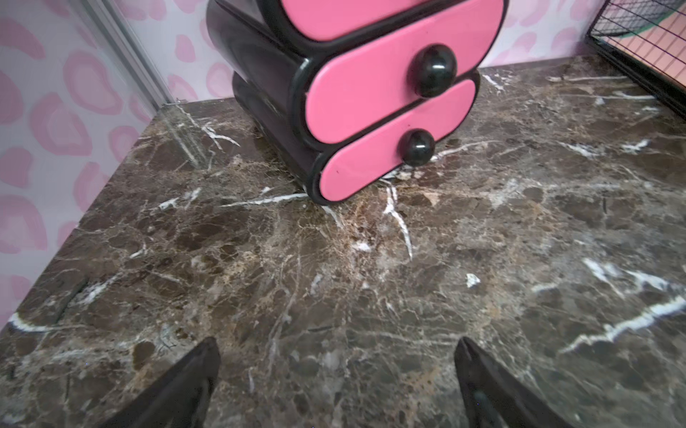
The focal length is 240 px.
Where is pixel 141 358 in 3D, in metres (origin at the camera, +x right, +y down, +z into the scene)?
(-0.136, 0.095, 0.168)

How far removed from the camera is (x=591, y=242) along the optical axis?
0.589ft

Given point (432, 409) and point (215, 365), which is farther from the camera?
point (432, 409)

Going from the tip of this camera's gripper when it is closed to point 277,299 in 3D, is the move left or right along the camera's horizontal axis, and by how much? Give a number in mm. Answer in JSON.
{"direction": "left", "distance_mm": 43}

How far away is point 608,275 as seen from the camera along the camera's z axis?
16.5cm

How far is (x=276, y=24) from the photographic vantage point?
0.355 feet

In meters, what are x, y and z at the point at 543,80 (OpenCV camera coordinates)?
(0.265, -0.158, 0.304)

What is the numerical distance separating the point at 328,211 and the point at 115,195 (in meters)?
0.245

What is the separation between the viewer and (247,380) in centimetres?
15.4

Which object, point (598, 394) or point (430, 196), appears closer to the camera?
point (598, 394)

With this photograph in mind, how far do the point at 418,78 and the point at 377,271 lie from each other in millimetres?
130

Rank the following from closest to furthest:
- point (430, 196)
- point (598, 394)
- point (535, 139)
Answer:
point (598, 394) → point (430, 196) → point (535, 139)

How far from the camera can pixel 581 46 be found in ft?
1.134

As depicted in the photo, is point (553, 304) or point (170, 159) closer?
point (553, 304)

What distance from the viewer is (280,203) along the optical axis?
0.234 meters

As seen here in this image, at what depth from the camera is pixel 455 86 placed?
0.208 metres

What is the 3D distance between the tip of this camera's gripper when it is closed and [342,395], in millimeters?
71

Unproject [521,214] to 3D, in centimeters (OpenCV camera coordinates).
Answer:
(15.5, 0.1, 19.9)

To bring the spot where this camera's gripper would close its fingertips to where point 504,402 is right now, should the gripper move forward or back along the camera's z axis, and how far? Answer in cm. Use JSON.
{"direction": "back", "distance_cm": 2.4}

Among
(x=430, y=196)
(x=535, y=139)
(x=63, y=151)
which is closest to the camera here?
(x=430, y=196)

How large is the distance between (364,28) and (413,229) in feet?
0.453

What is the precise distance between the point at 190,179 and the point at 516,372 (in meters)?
0.322

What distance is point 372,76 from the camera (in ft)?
0.489

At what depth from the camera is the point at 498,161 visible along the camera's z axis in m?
0.235

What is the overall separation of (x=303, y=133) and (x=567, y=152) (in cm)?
25.9

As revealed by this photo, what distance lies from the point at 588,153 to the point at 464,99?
0.422ft

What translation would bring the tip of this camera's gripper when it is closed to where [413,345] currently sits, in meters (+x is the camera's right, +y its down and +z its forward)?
(0.050, 0.029, 0.059)
